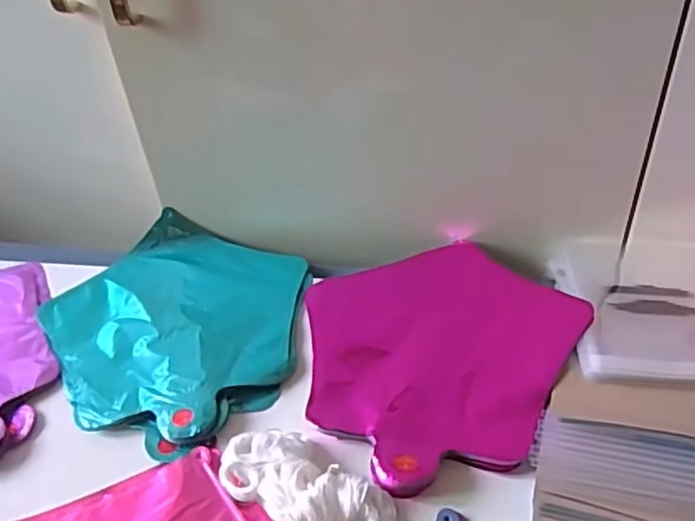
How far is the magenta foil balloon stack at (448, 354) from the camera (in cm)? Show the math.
Edge pixels: (306, 312), (594, 312)
Actual size ~ 23.3 cm
Size in the image = 594 - 306 = 288 px
Focal length ~ 670 px
Depth = focal length * actual size / size in the image = 670 * 23.3 / 288 = 54.2 cm
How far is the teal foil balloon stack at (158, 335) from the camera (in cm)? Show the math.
Edge pixels: (79, 428), (299, 257)
Actual size ~ 24.6 cm
Size in the image = sqrt((299 - 79)**2 + (428 - 257)**2) = 279 px
Depth = focal length * actual size / size in the image = 670 * 24.6 / 279 = 59.1 cm
